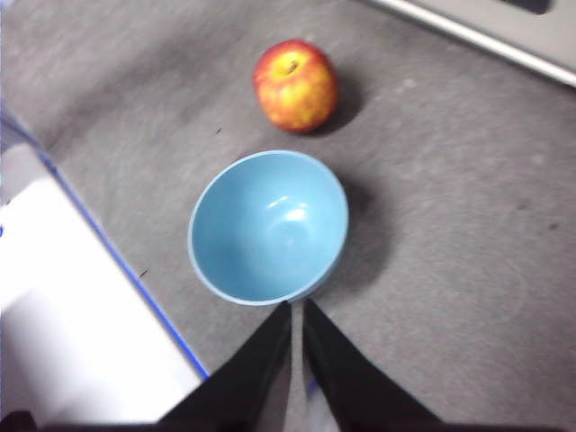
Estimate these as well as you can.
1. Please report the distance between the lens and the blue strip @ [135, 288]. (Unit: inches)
14.4
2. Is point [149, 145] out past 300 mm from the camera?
yes
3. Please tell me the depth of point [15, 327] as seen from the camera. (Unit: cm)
38.3
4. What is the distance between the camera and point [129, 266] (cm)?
37.6
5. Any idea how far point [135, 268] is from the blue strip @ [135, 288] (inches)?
0.7
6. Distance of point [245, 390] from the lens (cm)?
7.5
